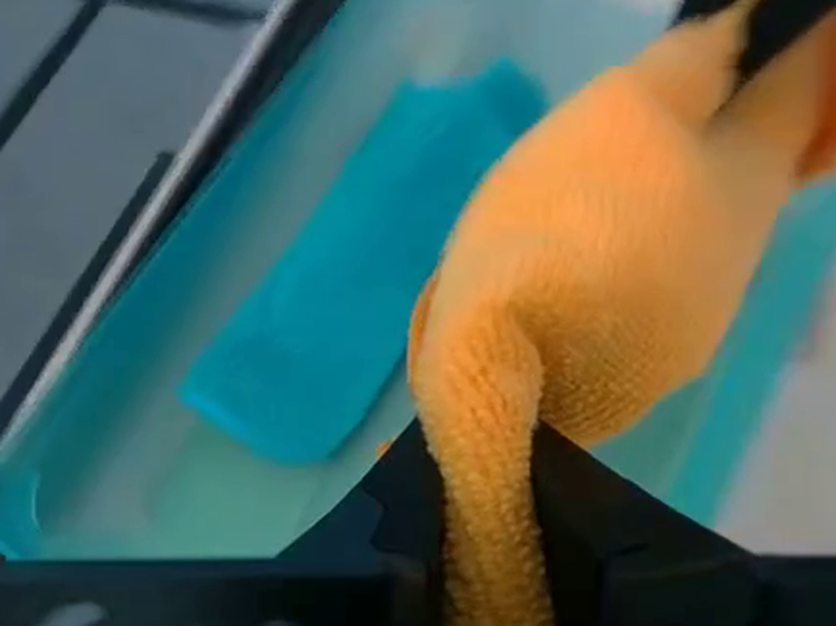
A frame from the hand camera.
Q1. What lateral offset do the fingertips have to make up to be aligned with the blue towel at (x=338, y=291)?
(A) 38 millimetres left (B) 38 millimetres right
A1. A

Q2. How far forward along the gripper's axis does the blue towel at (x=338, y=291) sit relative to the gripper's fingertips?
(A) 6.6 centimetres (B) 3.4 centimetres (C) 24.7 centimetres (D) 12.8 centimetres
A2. D

